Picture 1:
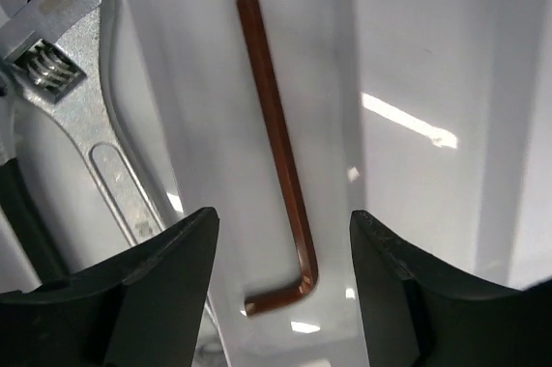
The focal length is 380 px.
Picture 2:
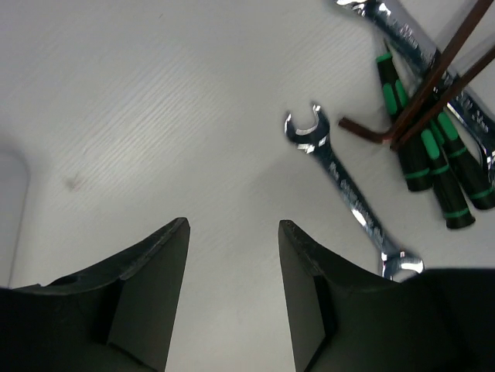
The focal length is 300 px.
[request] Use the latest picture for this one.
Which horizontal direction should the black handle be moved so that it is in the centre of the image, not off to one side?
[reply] left
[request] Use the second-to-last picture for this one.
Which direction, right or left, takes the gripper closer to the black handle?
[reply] left
